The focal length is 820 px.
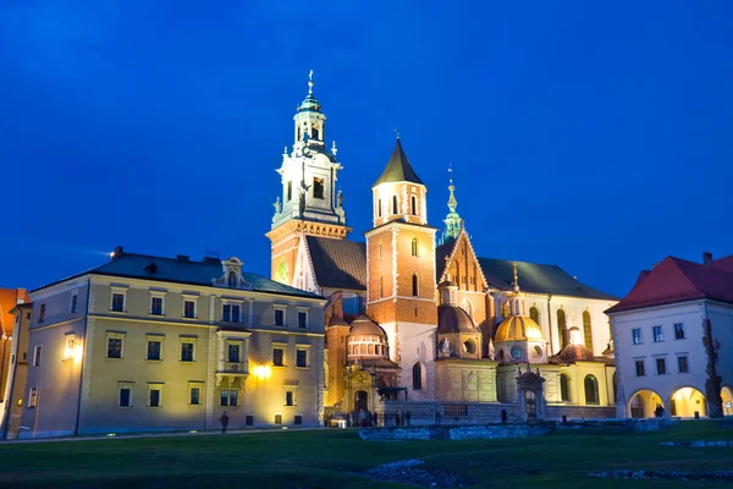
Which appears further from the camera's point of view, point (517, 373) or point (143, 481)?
point (517, 373)

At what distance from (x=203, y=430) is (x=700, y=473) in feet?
120

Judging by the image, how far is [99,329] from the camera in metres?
51.7

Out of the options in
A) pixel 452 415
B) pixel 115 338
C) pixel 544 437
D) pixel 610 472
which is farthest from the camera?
pixel 452 415

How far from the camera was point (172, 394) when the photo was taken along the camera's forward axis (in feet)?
176

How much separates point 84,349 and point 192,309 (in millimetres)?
7750

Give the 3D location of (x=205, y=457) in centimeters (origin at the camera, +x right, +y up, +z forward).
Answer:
(-579, -768, 2952)

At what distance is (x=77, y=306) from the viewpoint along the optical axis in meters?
53.1

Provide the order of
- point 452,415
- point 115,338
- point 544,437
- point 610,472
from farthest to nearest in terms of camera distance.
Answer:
point 452,415 > point 115,338 > point 544,437 > point 610,472

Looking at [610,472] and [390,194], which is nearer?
[610,472]

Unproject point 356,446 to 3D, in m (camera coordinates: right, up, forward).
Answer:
(-0.45, -8.82, 35.75)

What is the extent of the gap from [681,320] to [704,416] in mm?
7778

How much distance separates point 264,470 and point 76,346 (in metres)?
30.7

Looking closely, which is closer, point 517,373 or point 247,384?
point 247,384

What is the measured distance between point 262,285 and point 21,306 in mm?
17817

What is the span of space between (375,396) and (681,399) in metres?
24.2

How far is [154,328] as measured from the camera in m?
53.9

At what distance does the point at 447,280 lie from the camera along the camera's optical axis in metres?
79.0

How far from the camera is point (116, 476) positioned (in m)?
23.0

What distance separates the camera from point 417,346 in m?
72.1

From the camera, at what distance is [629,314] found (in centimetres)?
6675

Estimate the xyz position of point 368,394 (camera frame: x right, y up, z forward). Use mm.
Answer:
(150, -12215, 66875)

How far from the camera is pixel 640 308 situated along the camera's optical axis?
2576 inches
